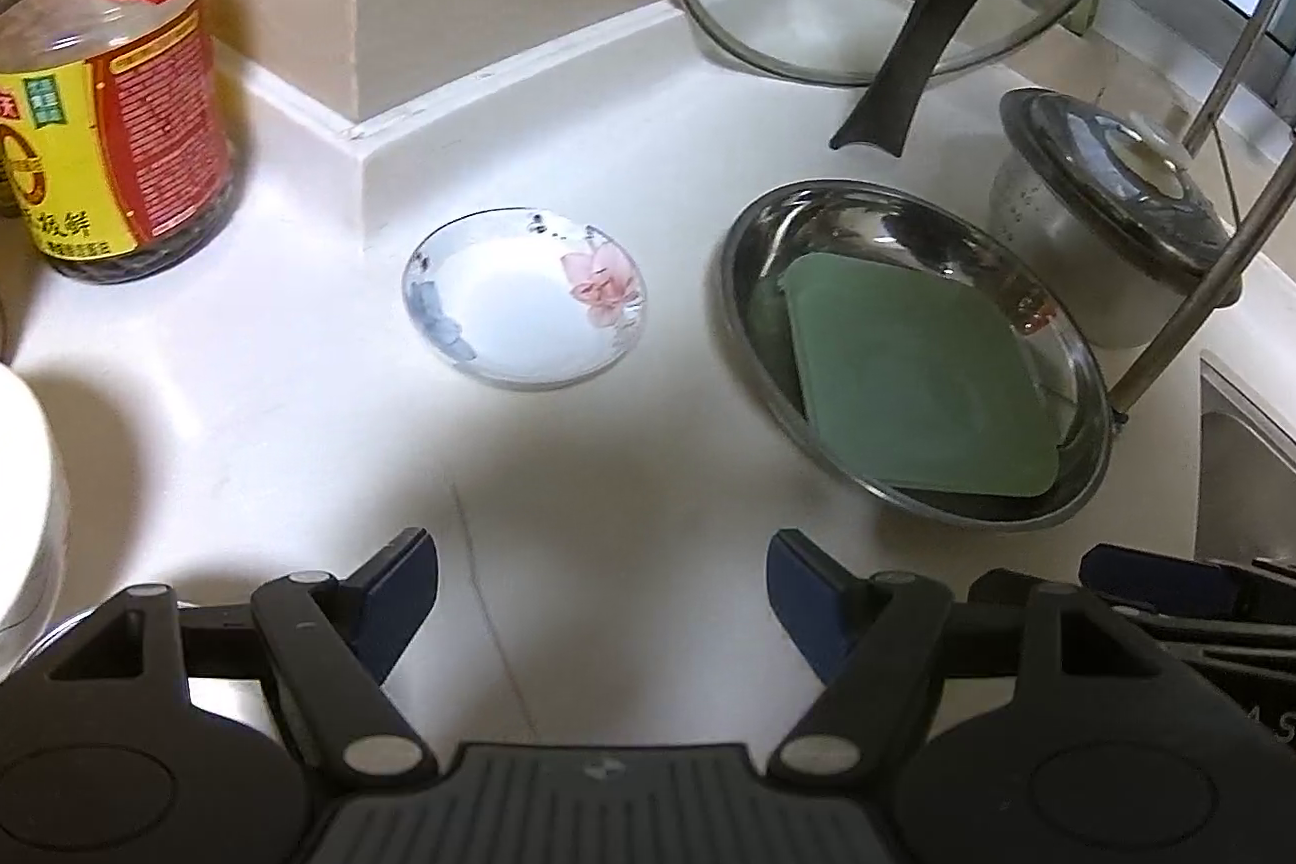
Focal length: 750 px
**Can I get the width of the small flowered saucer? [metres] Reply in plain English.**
Somewhere near 0.104 m.

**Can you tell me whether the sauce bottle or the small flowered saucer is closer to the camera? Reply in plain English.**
Should be the sauce bottle.

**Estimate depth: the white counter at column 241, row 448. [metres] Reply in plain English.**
Close to 0.260 m.

